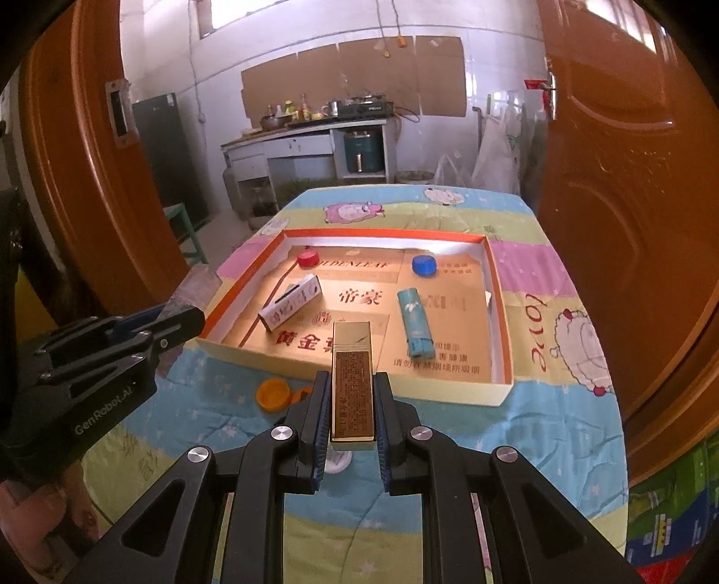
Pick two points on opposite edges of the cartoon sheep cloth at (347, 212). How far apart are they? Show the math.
Real size ≈ 11.6 cm
Endpoints: (324, 213), (384, 211)
Size in pixels = √((384 - 324)² + (213 - 211)²) = 60 px
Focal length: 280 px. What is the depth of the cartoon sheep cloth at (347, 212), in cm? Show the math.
Distance = focal length · real size / size in pixels = 280 · 11.6 / 60 = 54.1 cm
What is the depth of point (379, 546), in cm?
13.1
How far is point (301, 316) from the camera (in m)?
0.302
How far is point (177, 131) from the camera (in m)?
1.840
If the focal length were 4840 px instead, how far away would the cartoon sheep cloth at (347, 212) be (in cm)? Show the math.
Distance = focal length · real size / size in pixels = 4840 · 11.6 / 60 = 935.7 cm
